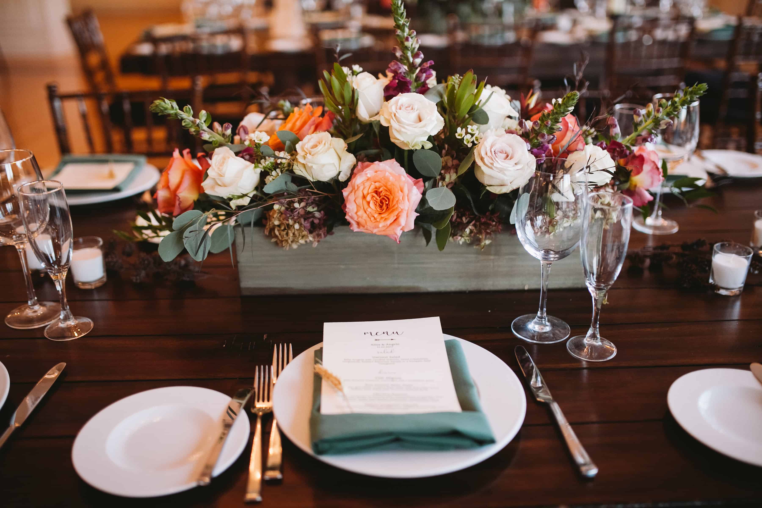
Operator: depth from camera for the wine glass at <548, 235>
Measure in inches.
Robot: 39.6 in
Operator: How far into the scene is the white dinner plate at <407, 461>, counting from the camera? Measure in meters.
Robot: 0.815 m
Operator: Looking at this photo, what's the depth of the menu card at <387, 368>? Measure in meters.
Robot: 0.929 m
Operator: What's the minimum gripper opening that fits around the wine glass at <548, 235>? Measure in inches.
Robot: 2.9 in
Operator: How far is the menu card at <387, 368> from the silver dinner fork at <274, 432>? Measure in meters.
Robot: 0.146 m
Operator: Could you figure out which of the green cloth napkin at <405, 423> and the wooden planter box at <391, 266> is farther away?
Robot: The wooden planter box
